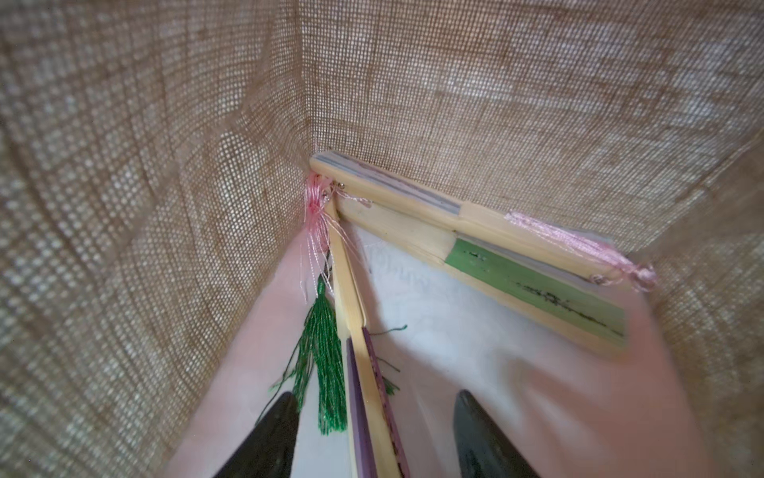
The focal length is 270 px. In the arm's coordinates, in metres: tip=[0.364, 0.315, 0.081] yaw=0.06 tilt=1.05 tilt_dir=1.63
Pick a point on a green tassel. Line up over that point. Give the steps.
Green tassel: at (327, 363)
Going straight down, the gripper lands at: (377, 406)
Offset right in the image ≈ -0.030 m
Offset up in the image ≈ 0.023 m
Image right, in the arm's axes = (cos(yaw), sin(yaw)) = (cos(0.06), sin(0.06)) = (0.998, 0.060)
Image up, in the arm's axes = (-sin(yaw), cos(yaw)) = (-0.060, 0.998)
Move = offset right × image right + offset up × image up = -0.030 × (0.998, 0.060) + 0.023 × (-0.060, 0.998) = (-0.031, 0.021) m
Goal = tip + move = (0.364, 0.315) + (-0.031, 0.021) = (0.333, 0.336) m
Distance to move = √((-0.031)² + 0.021²) = 0.037 m
Lined up before moving (within 0.02 m)? 0.037 ≥ 0.02, so no
